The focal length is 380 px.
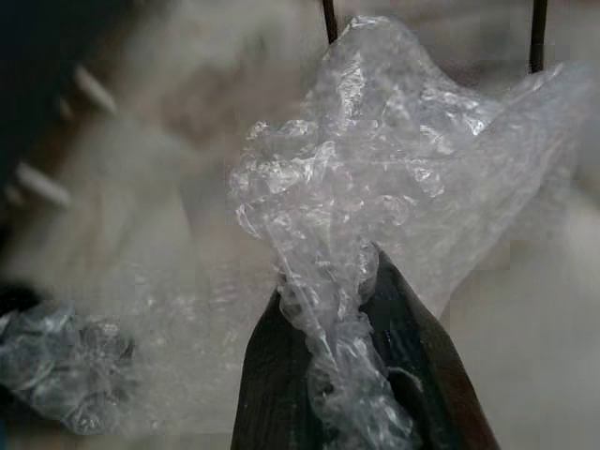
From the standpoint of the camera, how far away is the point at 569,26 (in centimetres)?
91.1

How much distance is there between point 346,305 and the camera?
71mm

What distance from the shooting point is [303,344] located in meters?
0.064

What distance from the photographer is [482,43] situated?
3.011 feet

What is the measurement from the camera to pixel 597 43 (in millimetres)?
878

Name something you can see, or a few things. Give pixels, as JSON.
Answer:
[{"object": "wrap", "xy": [374, 198]}]

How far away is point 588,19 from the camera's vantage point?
2.988 feet

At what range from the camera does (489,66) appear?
894mm

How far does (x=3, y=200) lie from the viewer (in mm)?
914
